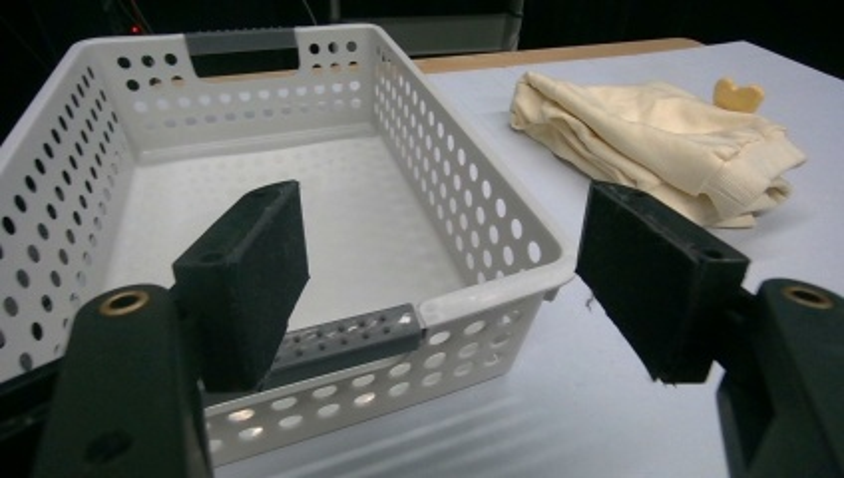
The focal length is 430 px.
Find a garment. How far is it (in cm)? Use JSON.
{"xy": [659, 140], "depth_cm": 28.9}
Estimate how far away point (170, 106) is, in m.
0.324
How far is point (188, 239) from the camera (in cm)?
26.7
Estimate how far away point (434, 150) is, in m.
0.258
